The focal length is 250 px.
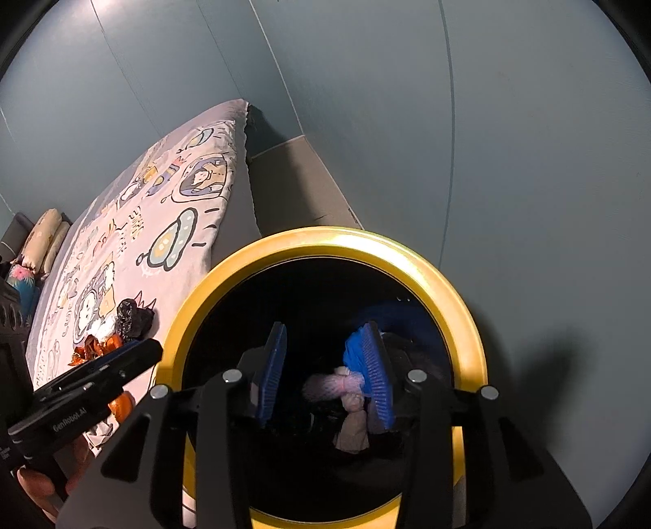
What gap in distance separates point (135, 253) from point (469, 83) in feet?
2.151

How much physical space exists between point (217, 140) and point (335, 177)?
0.548 meters

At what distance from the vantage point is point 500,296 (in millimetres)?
233

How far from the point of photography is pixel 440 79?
0.556 ft

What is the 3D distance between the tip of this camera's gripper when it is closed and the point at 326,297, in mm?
140

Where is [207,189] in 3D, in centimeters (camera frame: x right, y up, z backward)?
(-28.0, 17.9, -53.0)

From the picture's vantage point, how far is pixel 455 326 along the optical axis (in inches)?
5.96

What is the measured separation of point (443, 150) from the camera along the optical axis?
0.771 ft

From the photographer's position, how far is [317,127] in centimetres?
94.4

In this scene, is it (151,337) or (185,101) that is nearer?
(151,337)

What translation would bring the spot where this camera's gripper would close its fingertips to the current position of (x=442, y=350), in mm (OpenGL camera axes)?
(88, -29, -39)

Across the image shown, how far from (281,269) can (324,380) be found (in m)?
0.202

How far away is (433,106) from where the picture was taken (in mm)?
208

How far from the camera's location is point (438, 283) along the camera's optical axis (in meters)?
0.169

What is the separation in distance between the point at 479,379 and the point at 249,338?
233mm

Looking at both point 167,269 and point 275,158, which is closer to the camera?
point 167,269

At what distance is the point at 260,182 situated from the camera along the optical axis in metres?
1.379

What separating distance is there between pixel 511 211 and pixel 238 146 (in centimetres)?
92.2

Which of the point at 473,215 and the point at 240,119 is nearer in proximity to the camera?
the point at 473,215

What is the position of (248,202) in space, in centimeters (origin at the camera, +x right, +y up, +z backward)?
(-21.5, 17.4, -66.5)

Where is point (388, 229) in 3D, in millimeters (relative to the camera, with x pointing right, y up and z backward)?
(160, 87, -612)

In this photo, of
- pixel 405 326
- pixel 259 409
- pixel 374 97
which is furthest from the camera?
pixel 374 97

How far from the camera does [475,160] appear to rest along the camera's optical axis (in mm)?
190

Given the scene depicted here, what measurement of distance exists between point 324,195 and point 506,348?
1015 millimetres

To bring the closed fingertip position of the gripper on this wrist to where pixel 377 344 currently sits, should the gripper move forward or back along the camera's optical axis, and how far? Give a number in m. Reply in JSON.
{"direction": "back", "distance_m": 0.028}

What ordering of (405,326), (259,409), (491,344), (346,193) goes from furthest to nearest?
(346,193)
(491,344)
(405,326)
(259,409)

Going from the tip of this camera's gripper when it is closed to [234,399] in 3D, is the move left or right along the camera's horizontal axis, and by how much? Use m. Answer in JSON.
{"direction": "left", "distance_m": 0.030}
